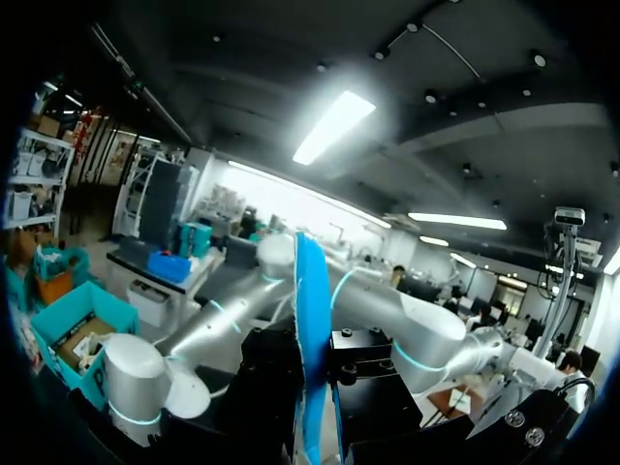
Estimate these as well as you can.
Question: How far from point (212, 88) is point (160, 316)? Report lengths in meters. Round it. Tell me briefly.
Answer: About 4.1m.

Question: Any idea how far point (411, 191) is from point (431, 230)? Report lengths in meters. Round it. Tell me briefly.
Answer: Around 1.9m.

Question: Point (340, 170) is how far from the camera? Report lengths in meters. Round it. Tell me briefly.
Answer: Point (340, 170) sits about 4.9m away.

